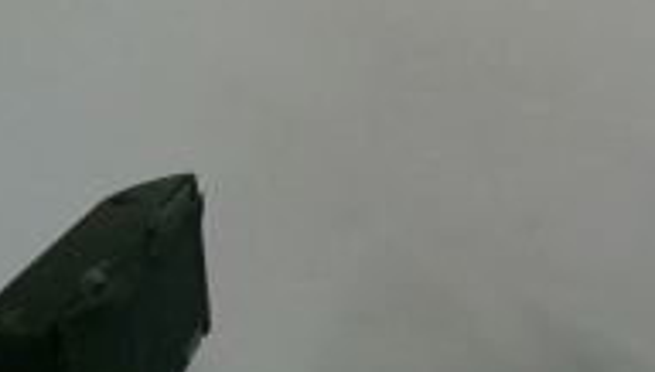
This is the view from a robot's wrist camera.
Camera-to-point (370,49) range? A rough figure will do. Don't use digits.
Answer:
Six inches.
Depth of point (595,182) from the viewer? A rough figure will do. Don't use digits.
Answer:
Six inches.
Looking at this photo, what's the depth of point (421,284)? A rough figure will do. Don't use digits.
Answer:
Five inches.
is the camera less than 3.4 inches away from point (581,127)
Answer:
No.
Which is more close to camera, point (318,216) or point (547,15)?
Answer:
Point (318,216).
